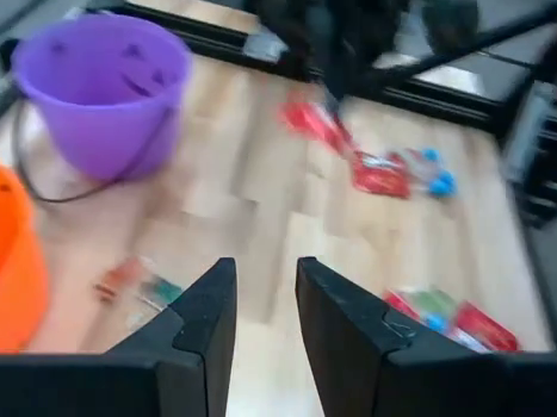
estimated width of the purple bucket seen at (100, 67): 160 mm.
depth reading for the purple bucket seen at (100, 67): 497 mm.
